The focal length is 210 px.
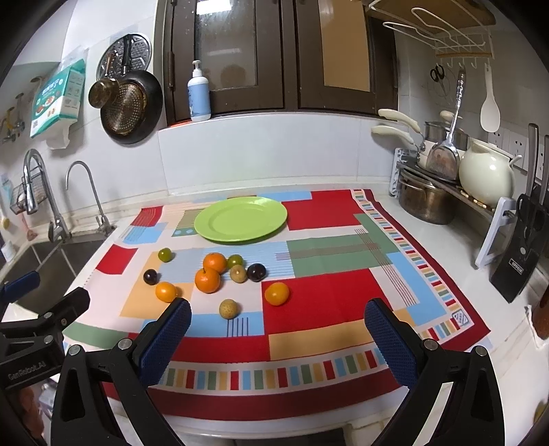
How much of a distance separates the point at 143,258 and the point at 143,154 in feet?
1.067

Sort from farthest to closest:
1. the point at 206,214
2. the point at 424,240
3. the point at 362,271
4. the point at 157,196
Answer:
1. the point at 157,196
2. the point at 206,214
3. the point at 424,240
4. the point at 362,271

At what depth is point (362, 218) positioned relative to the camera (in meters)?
0.492

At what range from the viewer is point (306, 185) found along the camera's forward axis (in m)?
0.590

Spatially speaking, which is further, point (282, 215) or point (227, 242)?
point (282, 215)

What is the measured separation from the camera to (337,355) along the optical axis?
0.698ft

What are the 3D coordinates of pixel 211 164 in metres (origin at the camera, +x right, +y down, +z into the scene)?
(-0.184, -0.200, 0.545)

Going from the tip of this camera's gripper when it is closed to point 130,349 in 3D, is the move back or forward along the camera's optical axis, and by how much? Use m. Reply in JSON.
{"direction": "back", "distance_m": 0.072}

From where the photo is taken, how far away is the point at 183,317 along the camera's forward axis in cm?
9.3

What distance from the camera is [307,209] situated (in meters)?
0.533

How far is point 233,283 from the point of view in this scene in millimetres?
324

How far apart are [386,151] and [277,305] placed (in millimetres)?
574

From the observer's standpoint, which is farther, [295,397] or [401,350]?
[295,397]

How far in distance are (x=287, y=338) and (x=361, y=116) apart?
64.9 centimetres

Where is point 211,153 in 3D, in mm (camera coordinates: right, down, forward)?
(-181, -226, 528)

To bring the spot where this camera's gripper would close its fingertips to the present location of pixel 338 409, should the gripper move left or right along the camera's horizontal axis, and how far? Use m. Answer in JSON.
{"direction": "right", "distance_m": 0.061}

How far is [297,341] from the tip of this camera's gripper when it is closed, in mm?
142

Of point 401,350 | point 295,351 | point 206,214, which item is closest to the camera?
point 401,350

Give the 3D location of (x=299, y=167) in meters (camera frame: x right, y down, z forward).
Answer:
(0.062, -0.194, 0.577)

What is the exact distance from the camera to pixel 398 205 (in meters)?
0.561

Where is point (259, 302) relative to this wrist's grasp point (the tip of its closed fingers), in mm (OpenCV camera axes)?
(-27, 59, 162)

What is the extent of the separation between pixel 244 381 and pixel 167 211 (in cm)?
51.8

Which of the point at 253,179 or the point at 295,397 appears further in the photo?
the point at 253,179

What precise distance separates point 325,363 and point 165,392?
189 millimetres

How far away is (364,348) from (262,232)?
0.928 feet

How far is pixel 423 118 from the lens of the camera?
0.490 m

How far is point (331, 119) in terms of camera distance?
50.6 centimetres
